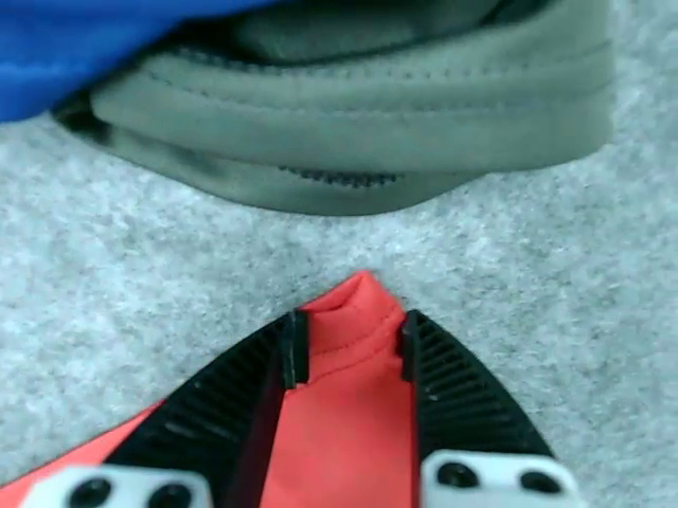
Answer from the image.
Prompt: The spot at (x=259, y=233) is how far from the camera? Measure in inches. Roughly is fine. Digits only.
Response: 4

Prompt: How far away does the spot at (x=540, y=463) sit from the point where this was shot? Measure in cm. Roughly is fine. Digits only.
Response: 8

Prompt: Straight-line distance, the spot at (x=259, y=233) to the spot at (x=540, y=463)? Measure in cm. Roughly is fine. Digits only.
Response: 7

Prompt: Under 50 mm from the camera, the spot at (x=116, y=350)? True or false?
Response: false

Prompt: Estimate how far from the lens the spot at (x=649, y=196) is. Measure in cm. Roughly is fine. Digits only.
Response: 10

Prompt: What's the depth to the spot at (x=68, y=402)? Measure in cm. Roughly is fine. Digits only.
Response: 12

